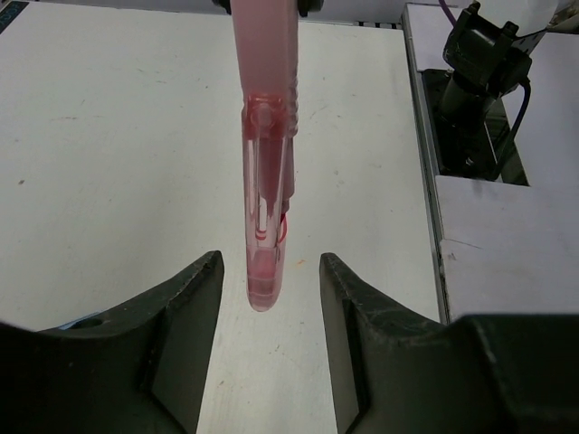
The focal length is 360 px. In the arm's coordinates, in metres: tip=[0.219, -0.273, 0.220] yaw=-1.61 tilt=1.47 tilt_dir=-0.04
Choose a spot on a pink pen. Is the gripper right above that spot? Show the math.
Pink pen: pixel (264, 23)
Going straight down, the gripper lands at: (269, 260)
Offset right in the image ≈ 0.001 m
Offset up in the image ≈ 0.006 m
Image right, in the arm's axes = (cos(yaw), sin(yaw)) = (cos(-1.61), sin(-1.61)) = (-0.039, -0.999)
Image up, in the arm's axes = (-sin(yaw), cos(yaw)) = (0.999, -0.039)
Move = offset right × image right + offset up × image up = 0.001 × (-0.039, -0.999) + 0.006 × (0.999, -0.039) = (0.006, -0.001) m
Target = tip + move = (0.219, -0.273) + (0.006, -0.001) = (0.225, -0.274) m
Distance to move = √(0.006² + (-0.001)²) = 0.006 m
Lined up (within 0.02 m)? 0.006 < 0.02, so yes
